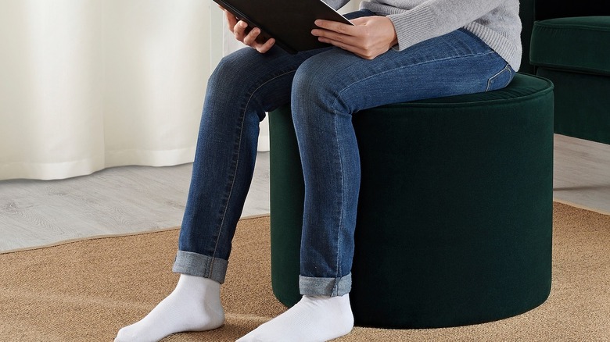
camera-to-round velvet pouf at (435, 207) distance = 2.5 m
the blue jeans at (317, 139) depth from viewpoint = 2.4 m
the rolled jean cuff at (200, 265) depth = 2.5 m
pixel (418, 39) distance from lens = 2.5 m
